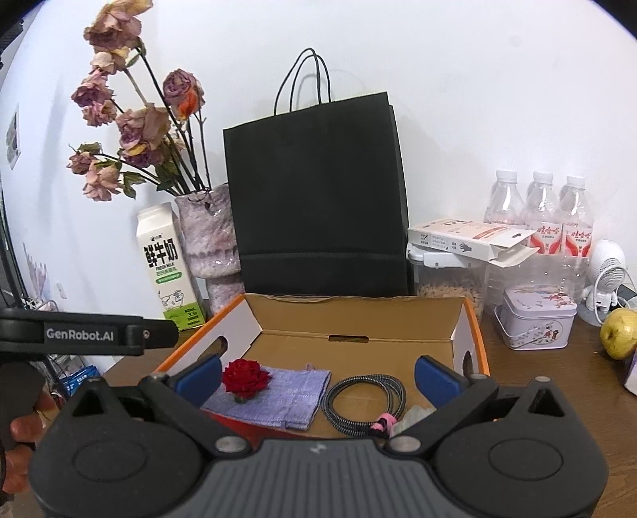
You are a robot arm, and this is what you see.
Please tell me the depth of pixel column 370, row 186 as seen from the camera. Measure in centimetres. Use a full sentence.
Seen from the camera, pixel column 370, row 186 lies at a depth of 33.5 cm.
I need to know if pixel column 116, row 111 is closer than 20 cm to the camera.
No
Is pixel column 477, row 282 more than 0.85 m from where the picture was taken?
No
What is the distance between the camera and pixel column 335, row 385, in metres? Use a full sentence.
Relative to the camera, pixel column 335, row 385 sits at a depth of 0.322 m.
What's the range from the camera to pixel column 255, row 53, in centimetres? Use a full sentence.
Pixel column 255, row 53 has a depth from the camera of 40.0 cm.
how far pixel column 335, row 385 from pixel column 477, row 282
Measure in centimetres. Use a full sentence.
A straight line from pixel column 335, row 385 to pixel column 477, row 282 would be 22.4 cm long.
